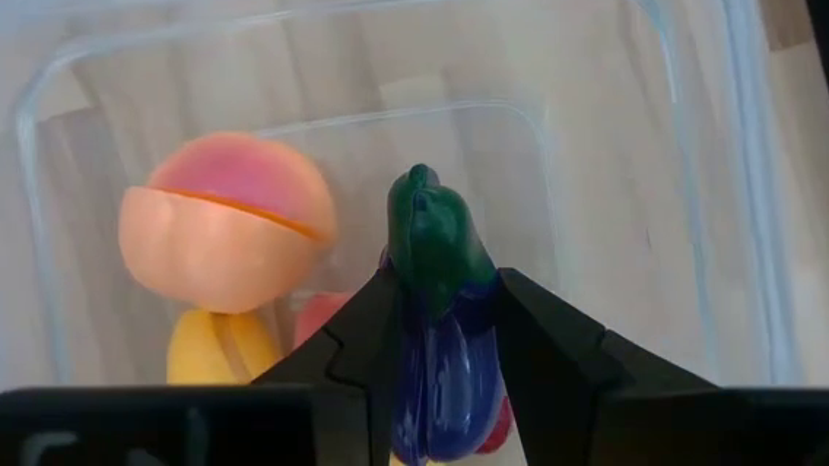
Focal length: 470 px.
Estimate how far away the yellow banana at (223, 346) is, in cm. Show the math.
Real size ≈ 3.1 cm
Opposite edges: (170, 346), (279, 346)
Size in pixels = 279 - 170 = 109 px
Depth = focal length * real size / size in pixels = 470 * 3.1 / 109 = 13.4 cm
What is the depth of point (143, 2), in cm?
16.5
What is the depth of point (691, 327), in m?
0.17
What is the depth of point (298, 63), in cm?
16.6
